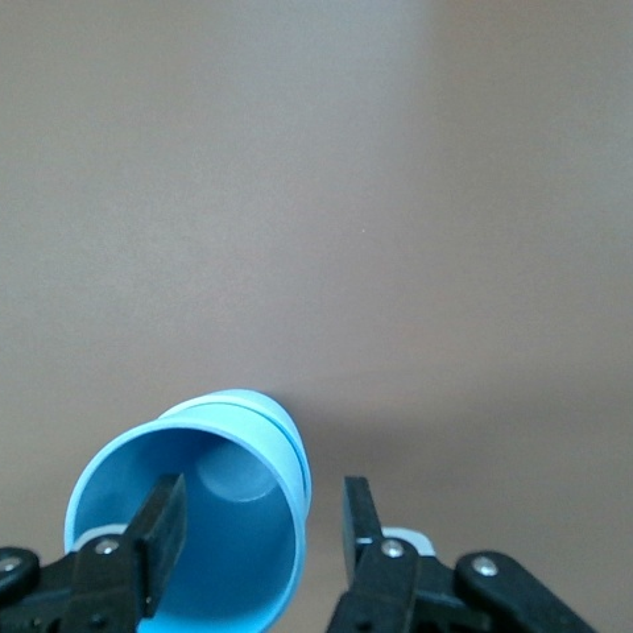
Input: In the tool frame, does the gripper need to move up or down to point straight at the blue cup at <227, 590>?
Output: down
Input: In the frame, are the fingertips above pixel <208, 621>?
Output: Yes.
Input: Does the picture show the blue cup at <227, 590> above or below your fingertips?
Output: Below.
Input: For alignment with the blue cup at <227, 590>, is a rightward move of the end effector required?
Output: No.
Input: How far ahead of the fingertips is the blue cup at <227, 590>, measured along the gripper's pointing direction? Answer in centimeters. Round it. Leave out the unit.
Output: 1
